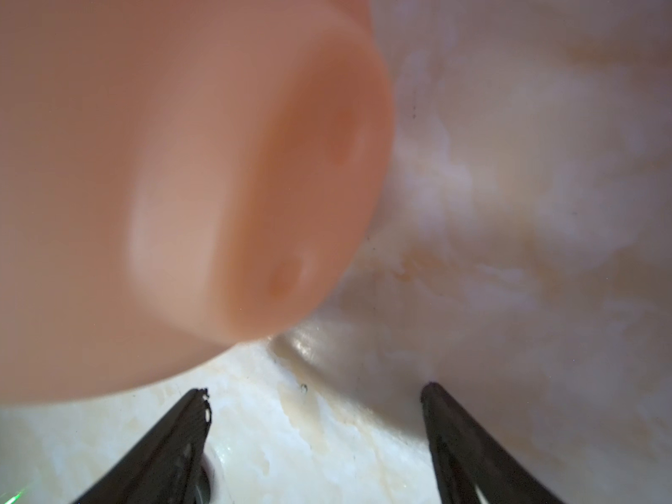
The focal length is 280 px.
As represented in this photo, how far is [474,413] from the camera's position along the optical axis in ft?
0.33

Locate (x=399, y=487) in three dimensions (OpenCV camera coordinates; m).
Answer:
(0.022, 0.080, 0.108)

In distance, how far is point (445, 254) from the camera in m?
0.10

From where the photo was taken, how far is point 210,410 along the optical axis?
0.13 m

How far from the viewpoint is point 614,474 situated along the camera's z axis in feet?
0.30

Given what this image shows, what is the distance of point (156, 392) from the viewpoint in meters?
0.14

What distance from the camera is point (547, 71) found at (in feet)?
0.28

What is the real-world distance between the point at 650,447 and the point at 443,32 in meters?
0.13

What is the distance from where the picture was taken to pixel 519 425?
0.316 feet

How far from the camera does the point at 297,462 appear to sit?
118 millimetres

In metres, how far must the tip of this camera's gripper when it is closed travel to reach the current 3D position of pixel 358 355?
0.02

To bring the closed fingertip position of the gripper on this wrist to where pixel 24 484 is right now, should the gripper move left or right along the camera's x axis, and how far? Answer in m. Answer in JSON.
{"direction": "left", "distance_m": 0.194}

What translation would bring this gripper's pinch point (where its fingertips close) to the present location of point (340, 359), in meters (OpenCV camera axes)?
(0.009, -0.009, 0.013)

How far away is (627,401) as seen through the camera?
8.9 cm

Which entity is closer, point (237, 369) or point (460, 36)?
point (460, 36)

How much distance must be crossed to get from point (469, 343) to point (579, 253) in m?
0.04

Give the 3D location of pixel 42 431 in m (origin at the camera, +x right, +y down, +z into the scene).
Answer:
(-0.181, 0.103, 0.162)

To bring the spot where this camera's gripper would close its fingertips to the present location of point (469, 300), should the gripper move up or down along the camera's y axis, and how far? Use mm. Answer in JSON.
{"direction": "up", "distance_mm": 33}

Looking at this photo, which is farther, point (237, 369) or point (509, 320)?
point (237, 369)

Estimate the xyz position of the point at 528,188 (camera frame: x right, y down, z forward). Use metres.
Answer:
(0.058, -0.018, 0.090)

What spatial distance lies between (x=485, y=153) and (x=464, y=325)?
5.2 cm

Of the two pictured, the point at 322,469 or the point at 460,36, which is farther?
the point at 322,469

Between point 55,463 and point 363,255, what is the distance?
222 millimetres

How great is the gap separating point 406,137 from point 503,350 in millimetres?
72
